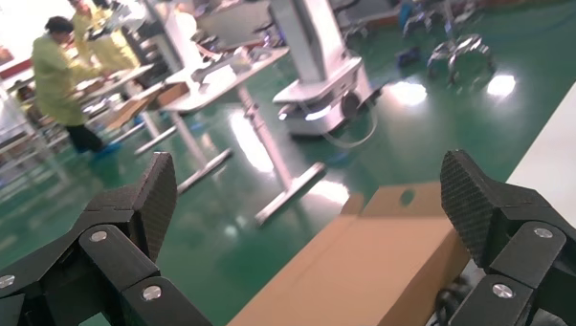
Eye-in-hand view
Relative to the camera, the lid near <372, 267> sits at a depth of 45 cm.
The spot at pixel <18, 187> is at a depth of 441 cm.
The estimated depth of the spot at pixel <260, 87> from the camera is 374 cm.
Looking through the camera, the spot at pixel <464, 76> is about 243 cm away.
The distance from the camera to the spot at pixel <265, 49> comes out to 193 cm.
